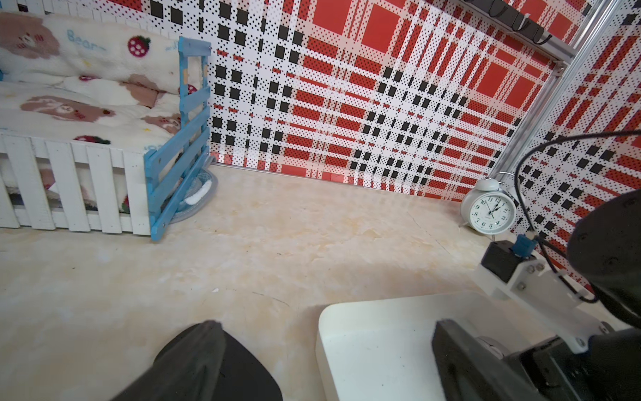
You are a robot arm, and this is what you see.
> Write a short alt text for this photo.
Robot workspace with plaid backdrop
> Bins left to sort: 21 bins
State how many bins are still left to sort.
There are 21 bins left to sort.
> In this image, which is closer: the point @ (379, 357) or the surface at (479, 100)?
the point @ (379, 357)
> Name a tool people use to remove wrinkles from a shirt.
A clothes iron
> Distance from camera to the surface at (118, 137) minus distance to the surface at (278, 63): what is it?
-208 millimetres
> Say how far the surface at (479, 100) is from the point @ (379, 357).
709 millimetres
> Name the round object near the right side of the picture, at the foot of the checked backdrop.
It is a white alarm clock.
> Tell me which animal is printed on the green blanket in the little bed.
The blanket is cream, with bears.
